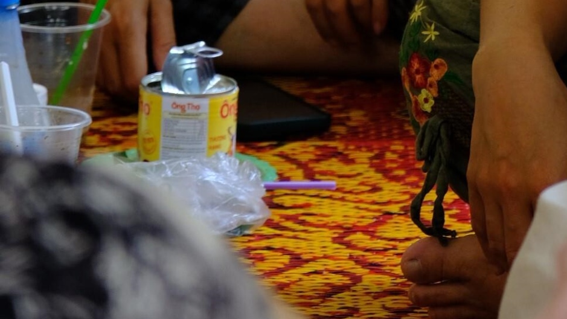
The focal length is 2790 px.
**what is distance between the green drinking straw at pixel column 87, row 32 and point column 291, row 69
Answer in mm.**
about 352 mm

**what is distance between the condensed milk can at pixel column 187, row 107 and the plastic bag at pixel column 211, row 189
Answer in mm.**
about 68 mm

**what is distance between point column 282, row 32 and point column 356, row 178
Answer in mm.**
about 242 mm

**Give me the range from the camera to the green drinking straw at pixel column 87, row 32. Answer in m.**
about 2.280 m

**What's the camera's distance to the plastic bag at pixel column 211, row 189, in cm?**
about 222.6 cm

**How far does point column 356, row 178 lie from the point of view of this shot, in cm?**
about 236.9 cm

